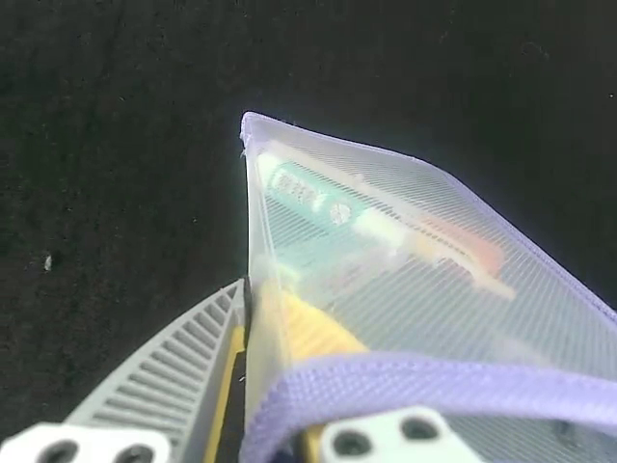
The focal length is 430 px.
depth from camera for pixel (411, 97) 0.355 m.
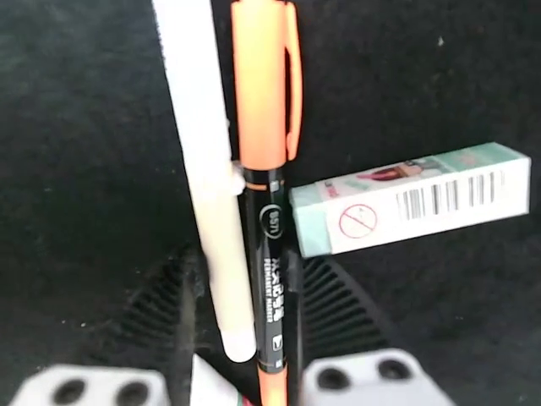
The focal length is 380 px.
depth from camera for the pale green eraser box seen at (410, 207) 0.110 m.
